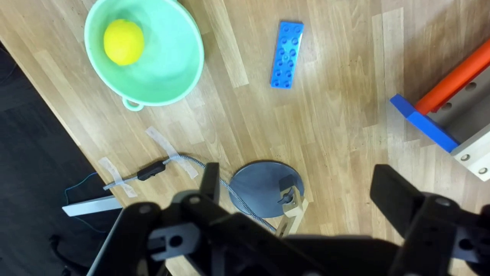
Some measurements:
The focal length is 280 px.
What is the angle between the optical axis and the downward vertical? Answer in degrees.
Approx. 33 degrees.
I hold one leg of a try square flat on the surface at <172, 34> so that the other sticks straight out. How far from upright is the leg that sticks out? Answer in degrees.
Approx. 3 degrees.
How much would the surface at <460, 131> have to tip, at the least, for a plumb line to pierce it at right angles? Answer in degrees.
Approx. 81 degrees.
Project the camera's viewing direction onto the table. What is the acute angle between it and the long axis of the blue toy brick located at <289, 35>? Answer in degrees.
Approx. 4 degrees.
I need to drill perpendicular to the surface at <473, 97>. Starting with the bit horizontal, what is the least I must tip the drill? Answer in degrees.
Approx. 80 degrees.
